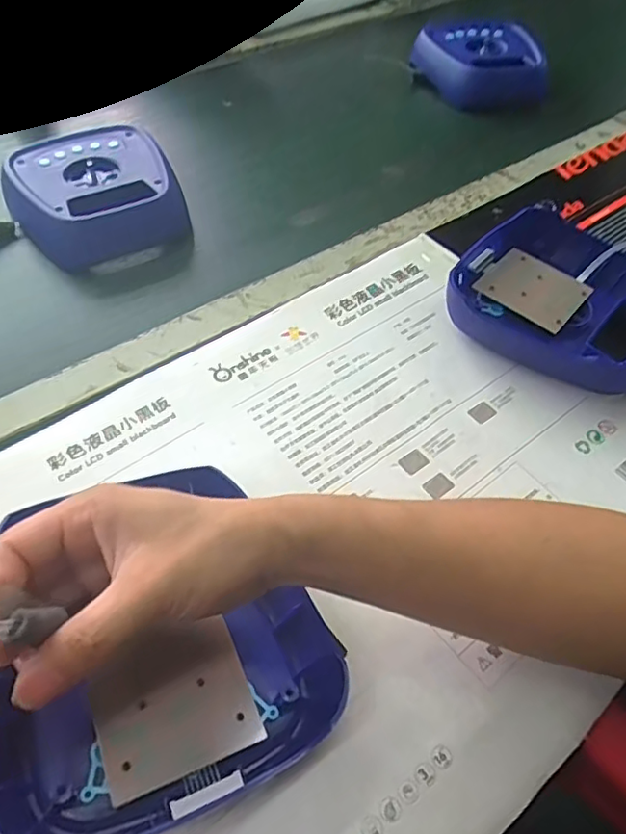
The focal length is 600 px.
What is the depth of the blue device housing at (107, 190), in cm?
58.6
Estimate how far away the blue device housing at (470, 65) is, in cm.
82.0
